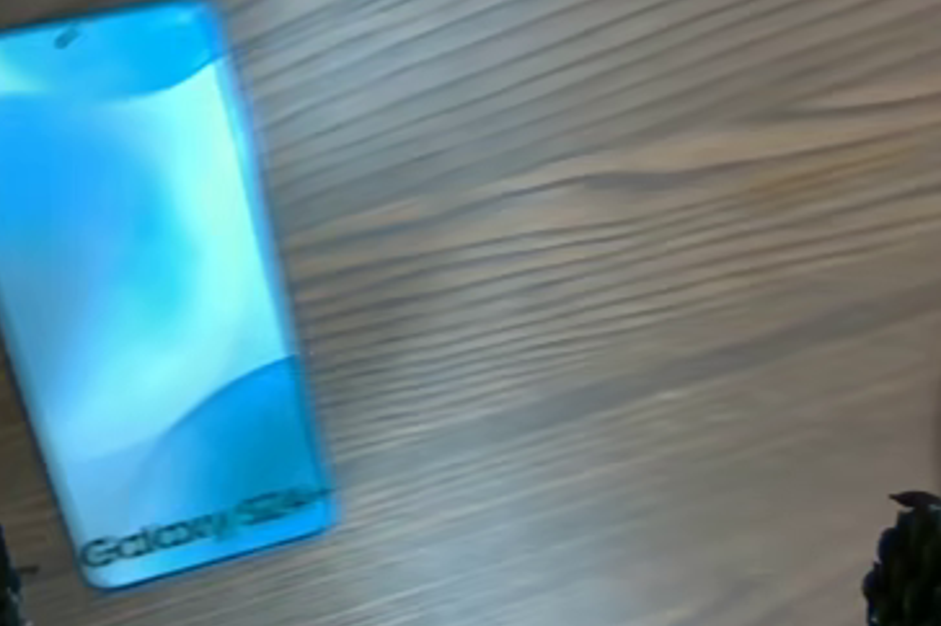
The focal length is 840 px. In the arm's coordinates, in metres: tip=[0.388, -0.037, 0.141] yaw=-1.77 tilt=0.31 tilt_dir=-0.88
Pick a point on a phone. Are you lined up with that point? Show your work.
Phone: at (130, 293)
Going straight down, the gripper lands at: (311, 271)
Offset right in the picture ≈ -0.050 m
Offset up in the picture ≈ -0.002 m
Picture right, in the arm's axes = (cos(yaw), sin(yaw)) = (cos(-1.77), sin(-1.77)) = (-0.198, -0.980)
Picture up, in the arm's axes = (-sin(yaw), cos(yaw)) = (0.980, -0.198)
Move = offset right × picture right + offset up × picture up = -0.050 × (-0.198, -0.980) + (-0.002) × (0.980, -0.198) = (0.008, 0.049) m
New position = tip + move = (0.388, -0.037) + (0.008, 0.049) = (0.396, 0.012) m
Length of the move = √(0.008² + 0.049²) = 0.050 m
Lined up (within 0.02 m)? 0.050 ≥ 0.02, so no
